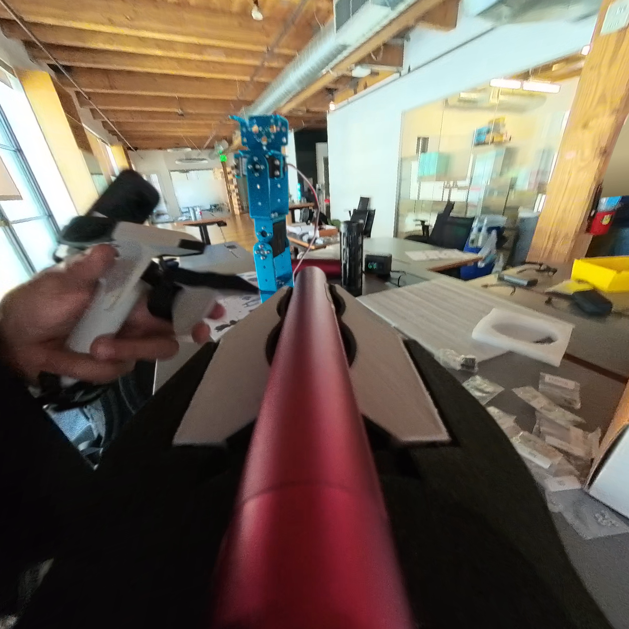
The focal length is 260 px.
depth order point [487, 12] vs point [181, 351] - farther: Point [487, 12].
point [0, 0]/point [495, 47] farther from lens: Point [495, 47].
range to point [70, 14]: 2.91 m.
